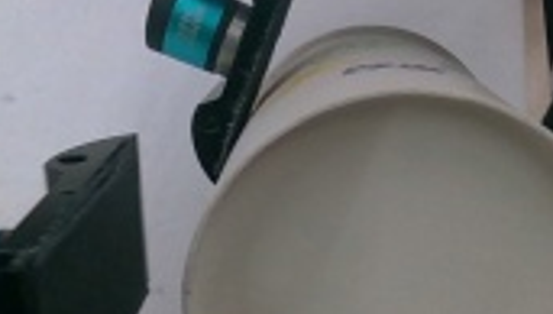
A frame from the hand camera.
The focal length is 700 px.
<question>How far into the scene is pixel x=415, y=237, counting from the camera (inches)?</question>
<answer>3.1 in</answer>
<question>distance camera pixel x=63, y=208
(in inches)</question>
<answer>3.5 in</answer>
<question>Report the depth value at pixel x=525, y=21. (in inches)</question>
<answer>11.9 in</answer>
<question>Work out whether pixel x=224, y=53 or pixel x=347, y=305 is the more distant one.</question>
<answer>pixel x=224, y=53</answer>
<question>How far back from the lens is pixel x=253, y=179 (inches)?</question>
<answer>3.0 in</answer>
